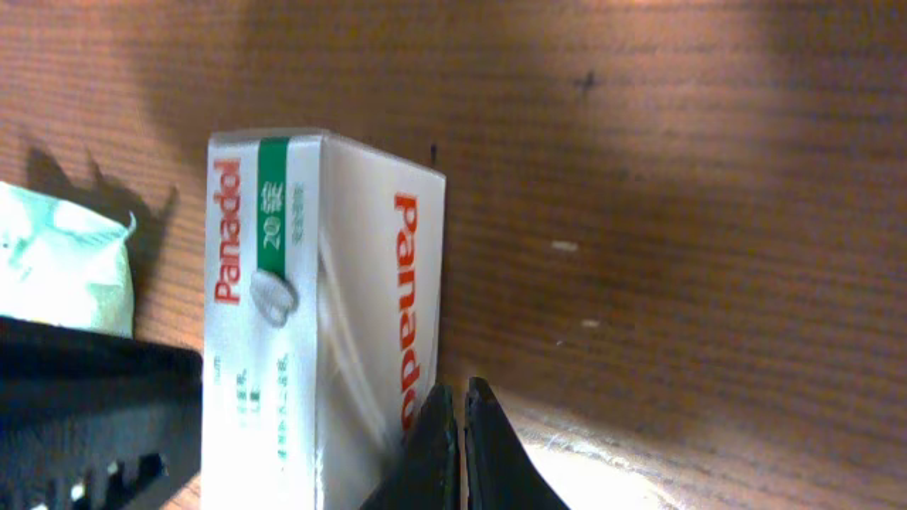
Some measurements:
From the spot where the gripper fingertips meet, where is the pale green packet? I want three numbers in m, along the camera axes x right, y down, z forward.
[-0.109, -0.033, 0.035]
